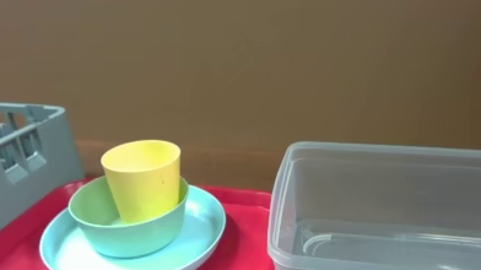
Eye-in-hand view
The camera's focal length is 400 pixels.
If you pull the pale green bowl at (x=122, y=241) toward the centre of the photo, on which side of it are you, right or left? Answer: right
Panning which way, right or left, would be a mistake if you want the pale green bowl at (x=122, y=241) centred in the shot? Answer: right
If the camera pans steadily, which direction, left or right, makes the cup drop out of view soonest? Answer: right
